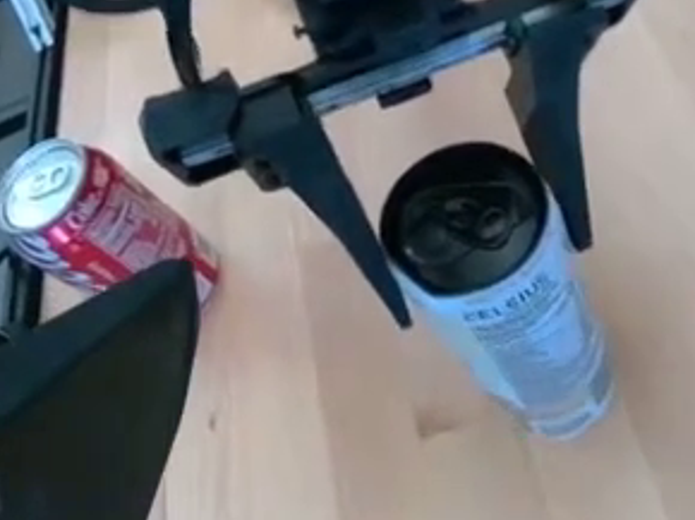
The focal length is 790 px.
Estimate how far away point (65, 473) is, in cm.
7.0
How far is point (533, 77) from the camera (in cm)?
26.2
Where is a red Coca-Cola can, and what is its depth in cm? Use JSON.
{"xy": [92, 226], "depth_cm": 37.8}
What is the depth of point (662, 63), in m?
0.435
